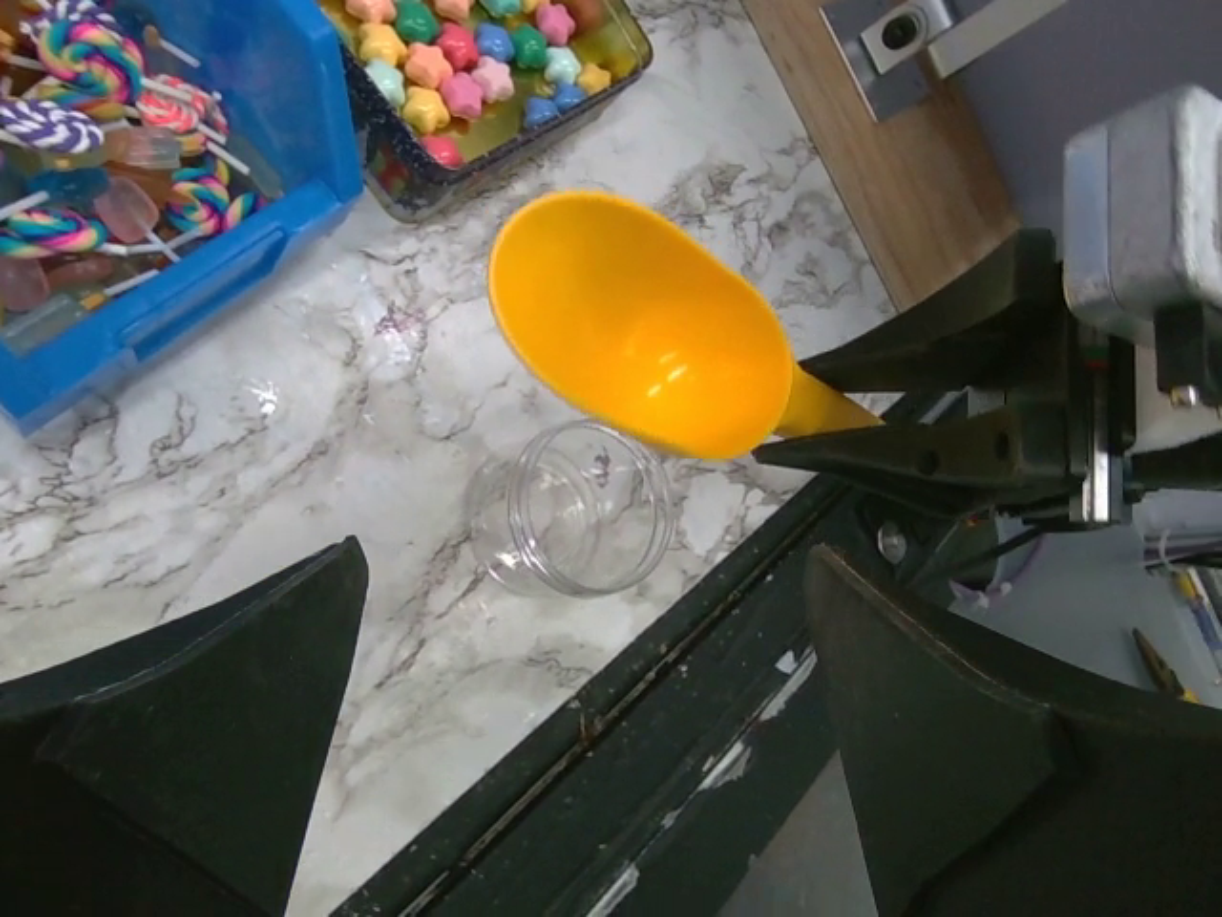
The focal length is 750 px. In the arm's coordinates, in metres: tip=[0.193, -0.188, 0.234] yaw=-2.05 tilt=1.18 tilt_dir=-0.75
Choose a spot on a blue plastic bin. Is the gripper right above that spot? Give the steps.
Blue plastic bin: pixel (270, 52)
Where the gripper would land: (328, 606)
Error right in the picture ≈ -0.058 m
Error up in the picture ≈ 0.190 m
Picture right, in the arm's axes = (cos(yaw), sin(yaw)) = (cos(-2.05), sin(-2.05)) = (-0.461, -0.887)
Picture up, in the arm's axes = (-sin(yaw), cos(yaw)) = (0.887, -0.461)
Move = error right × picture right + error up × picture up = -0.058 × (-0.461, -0.887) + 0.190 × (0.887, -0.461) = (0.195, -0.036) m
Target = tip + move = (0.193, -0.188) + (0.195, -0.036) = (0.388, -0.224) m
Distance to move = √(0.195² + (-0.036)²) = 0.198 m
Lined up (within 0.02 m)? 0.198 ≥ 0.02, so no
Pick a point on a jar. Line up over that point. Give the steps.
Jar: pixel (569, 516)
Where the gripper would land: (328, 606)
Error right in the picture ≈ 0.120 m
Error up in the picture ≈ 0.050 m
Picture right, in the arm's axes = (cos(yaw), sin(yaw)) = (cos(-2.05), sin(-2.05)) = (-0.461, -0.887)
Picture up, in the arm's axes = (-sin(yaw), cos(yaw)) = (0.887, -0.461)
Move = error right × picture right + error up × picture up = 0.120 × (-0.461, -0.887) + 0.050 × (0.887, -0.461) = (-0.011, -0.129) m
Target = tip + move = (0.193, -0.188) + (-0.011, -0.129) = (0.182, -0.317) m
Distance to move = √((-0.011)² + (-0.129)²) = 0.129 m
Already lined up (within 0.02 m)? 0.129 ≥ 0.02, so no
